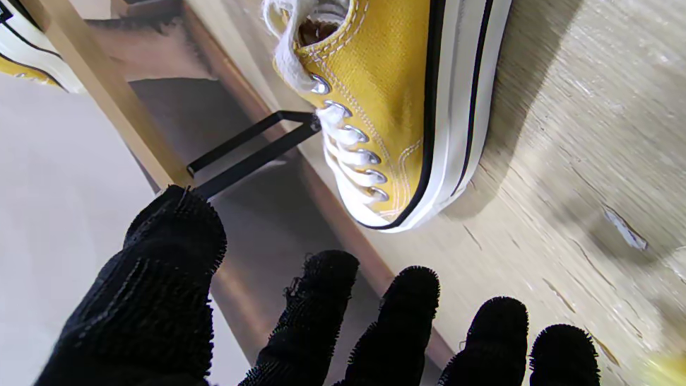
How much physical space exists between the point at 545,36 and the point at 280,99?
429 millimetres

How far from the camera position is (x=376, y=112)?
12.7cm

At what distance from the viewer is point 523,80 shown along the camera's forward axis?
0.13 metres

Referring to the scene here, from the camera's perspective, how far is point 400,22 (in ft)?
0.33

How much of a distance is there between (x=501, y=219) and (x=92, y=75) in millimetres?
335

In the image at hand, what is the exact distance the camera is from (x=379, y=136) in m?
0.14

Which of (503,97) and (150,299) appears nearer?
(150,299)

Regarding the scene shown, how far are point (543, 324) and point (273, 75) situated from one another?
38.3cm

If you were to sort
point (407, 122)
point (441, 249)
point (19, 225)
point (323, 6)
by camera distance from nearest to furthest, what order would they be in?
point (323, 6) → point (407, 122) → point (441, 249) → point (19, 225)

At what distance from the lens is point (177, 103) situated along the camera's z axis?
63.7 cm

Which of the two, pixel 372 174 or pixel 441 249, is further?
pixel 441 249

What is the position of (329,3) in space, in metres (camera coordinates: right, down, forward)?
(-0.004, -0.052, 0.108)

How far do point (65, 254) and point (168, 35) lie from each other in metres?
0.41

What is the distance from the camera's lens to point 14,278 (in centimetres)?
52.2

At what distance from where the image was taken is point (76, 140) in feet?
2.02

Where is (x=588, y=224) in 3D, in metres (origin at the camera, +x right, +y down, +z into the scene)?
(0.091, 0.012, 0.145)

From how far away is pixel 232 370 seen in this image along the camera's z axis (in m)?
0.47

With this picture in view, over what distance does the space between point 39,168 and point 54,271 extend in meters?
0.18

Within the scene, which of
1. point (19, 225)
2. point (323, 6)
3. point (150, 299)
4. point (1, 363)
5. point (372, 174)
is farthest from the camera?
point (19, 225)

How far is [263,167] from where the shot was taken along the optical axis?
1.927 feet

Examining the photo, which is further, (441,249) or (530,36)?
(441,249)

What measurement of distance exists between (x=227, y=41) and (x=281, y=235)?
1.028 feet

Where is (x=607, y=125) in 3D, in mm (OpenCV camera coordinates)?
(78, -20, 116)
